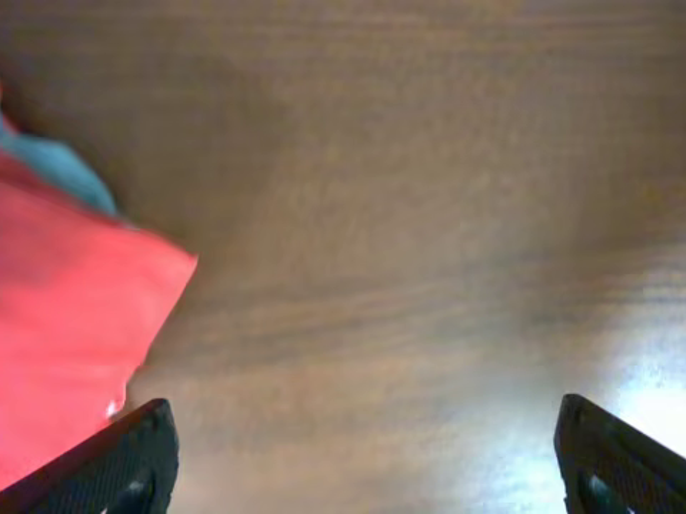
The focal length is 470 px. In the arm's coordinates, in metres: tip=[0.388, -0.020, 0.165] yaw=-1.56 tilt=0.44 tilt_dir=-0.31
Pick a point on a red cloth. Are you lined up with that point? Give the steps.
Red cloth: pixel (46, 284)
Going straight down, the gripper lands at: (323, 303)
Offset right in the picture ≈ -0.100 m
Offset up in the picture ≈ 0.020 m
Picture right, in the arm's axes = (cos(yaw), sin(yaw)) = (cos(-1.56), sin(-1.56)) = (0.011, -1.000)
Picture up, in the arm's axes = (-sin(yaw), cos(yaw)) = (1.000, 0.011)
Move = offset right × picture right + offset up × picture up = -0.100 × (0.011, -1.000) + 0.020 × (1.000, 0.011) = (0.019, 0.100) m
Target = tip + move = (0.388, -0.020) + (0.019, 0.100) = (0.407, 0.080) m
Length of the move = √(0.019² + 0.100²) = 0.102 m
Lined up (within 0.02 m)? 0.102 ≥ 0.02, so no
